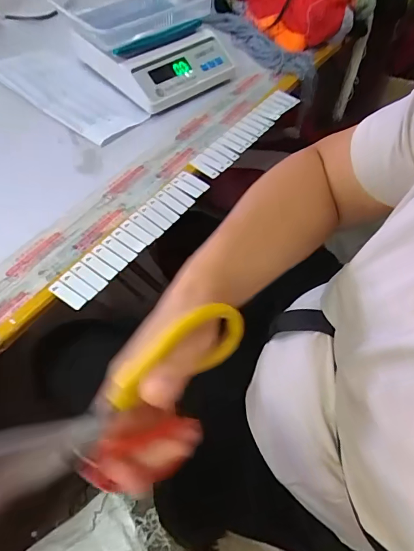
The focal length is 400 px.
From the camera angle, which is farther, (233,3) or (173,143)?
(233,3)

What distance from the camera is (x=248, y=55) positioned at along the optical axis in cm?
72.8

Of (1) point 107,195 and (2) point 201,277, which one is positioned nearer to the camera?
(2) point 201,277

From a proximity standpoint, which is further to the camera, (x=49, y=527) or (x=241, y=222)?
(x=49, y=527)

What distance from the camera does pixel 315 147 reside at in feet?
1.324

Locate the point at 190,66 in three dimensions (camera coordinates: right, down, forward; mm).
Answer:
(-28, -351, 655)

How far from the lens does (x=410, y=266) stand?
0.890 ft

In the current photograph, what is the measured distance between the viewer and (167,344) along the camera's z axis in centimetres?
23.3

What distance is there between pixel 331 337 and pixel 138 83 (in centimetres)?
48.7

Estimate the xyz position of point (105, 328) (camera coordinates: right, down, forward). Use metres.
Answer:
(-0.157, 0.081, 0.627)

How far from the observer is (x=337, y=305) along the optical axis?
364 mm

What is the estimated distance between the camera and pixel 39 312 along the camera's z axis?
45.9cm

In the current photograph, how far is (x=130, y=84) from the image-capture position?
2.045 ft

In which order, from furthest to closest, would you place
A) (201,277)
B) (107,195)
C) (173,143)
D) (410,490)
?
(173,143)
(107,195)
(201,277)
(410,490)

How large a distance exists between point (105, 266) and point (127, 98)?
1.046ft

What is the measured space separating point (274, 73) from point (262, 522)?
71.1 cm

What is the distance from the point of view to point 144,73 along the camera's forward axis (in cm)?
62.1

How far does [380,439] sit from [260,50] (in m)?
0.707

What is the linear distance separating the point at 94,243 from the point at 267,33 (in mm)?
566

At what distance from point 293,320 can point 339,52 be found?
677 millimetres

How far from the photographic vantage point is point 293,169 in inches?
15.50

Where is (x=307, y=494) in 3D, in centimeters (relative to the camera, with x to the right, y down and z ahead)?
(9.7, 21.0, 38.9)

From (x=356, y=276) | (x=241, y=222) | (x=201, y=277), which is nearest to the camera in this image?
(x=201, y=277)
